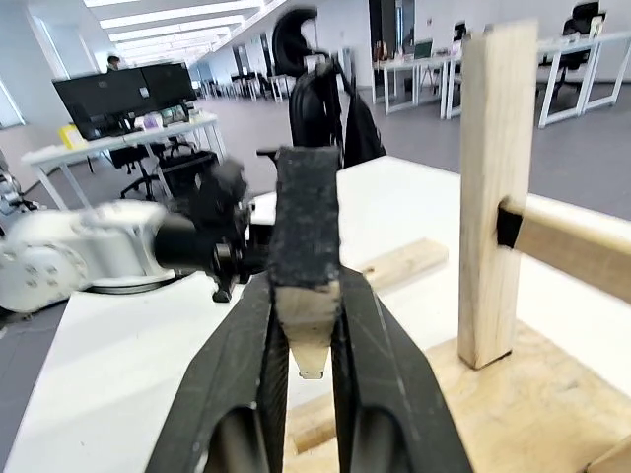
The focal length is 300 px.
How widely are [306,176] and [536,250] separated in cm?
15.6

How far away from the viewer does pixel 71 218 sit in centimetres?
25.2

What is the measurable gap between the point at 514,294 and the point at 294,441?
180 millimetres

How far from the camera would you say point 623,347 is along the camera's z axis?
0.237 metres

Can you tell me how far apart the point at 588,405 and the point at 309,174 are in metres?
0.236

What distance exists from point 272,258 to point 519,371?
22.8cm

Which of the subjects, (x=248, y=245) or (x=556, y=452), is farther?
(x=248, y=245)

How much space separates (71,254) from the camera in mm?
240

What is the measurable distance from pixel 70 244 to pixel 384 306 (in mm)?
268

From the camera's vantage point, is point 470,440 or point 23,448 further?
point 23,448

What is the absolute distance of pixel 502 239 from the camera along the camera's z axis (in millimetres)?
183

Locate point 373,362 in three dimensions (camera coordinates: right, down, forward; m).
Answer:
(0.012, 0.021, 0.059)

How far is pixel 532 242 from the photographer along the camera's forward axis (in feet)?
0.550

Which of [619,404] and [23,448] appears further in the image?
[23,448]

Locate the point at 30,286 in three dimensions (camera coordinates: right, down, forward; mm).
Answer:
(-223, 24, 236)

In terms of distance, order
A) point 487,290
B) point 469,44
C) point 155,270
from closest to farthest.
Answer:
point 469,44
point 487,290
point 155,270

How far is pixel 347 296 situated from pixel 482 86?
150mm

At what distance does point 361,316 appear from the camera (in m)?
0.070

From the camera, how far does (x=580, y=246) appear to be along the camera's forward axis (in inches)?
5.72

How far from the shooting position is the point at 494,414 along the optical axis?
0.632 ft

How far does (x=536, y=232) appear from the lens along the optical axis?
0.163 m

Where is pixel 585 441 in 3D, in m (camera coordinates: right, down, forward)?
(0.159, 0.108, 0.170)

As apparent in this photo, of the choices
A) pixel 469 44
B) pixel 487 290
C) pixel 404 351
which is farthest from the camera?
pixel 487 290
